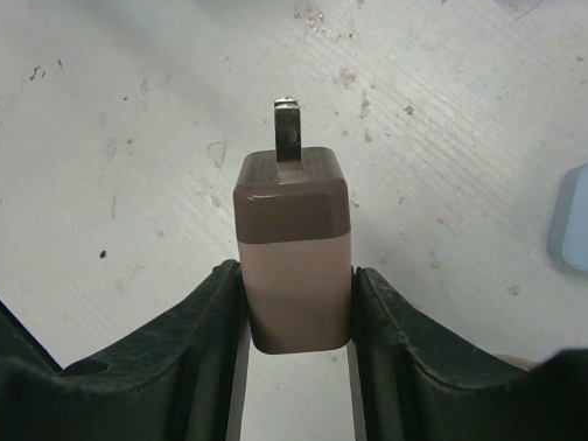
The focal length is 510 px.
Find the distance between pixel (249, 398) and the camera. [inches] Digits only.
10.0
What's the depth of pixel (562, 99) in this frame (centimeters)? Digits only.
21.7
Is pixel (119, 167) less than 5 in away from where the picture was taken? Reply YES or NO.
NO
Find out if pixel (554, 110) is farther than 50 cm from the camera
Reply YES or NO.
NO
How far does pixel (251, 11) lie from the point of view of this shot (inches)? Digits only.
9.8
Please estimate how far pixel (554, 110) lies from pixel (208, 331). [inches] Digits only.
7.6
